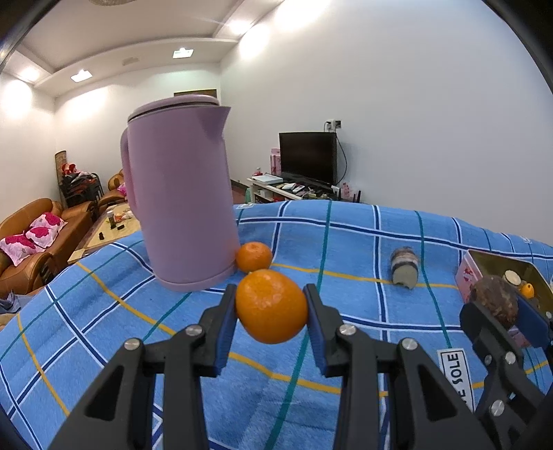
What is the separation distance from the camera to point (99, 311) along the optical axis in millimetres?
190

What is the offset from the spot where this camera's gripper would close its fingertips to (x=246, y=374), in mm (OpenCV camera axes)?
(-19, 78, 16)

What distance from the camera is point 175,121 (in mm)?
174

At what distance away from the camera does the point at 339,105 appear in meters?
1.46

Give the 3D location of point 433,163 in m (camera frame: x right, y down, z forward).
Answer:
(1.015, -0.459, 0.964)

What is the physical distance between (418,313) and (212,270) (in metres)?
0.25

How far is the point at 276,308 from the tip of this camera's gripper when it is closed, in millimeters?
39

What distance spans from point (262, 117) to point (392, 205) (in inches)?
82.09

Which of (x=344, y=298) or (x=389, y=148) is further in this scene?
(x=389, y=148)

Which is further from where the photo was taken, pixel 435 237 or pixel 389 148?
pixel 389 148

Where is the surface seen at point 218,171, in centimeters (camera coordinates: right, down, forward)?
(-5.9, -7.6, 23.1)

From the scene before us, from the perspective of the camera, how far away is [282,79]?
1.94 m

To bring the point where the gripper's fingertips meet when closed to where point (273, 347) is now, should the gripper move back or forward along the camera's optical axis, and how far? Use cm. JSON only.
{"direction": "forward", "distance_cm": 4.3}

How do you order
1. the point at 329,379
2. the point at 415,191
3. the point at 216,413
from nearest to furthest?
the point at 216,413 < the point at 329,379 < the point at 415,191

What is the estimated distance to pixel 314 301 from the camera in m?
0.10

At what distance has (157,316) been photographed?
0.20m

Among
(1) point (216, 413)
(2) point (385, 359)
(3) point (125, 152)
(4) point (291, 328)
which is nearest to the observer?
(2) point (385, 359)

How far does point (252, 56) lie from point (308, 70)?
55.24 inches

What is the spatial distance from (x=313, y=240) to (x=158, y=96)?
4472 millimetres

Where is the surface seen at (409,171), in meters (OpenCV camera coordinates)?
(0.929, -0.440, 1.141)

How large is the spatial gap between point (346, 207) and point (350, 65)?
65.43 inches

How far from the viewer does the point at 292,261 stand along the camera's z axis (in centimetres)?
29.6

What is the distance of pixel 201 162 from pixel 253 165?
3094 mm

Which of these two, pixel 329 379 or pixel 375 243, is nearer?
pixel 329 379

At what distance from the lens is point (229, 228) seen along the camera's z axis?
0.875 ft

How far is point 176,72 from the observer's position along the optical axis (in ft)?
9.81

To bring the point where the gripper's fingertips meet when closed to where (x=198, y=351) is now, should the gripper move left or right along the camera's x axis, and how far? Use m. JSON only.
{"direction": "left", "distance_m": 0.026}
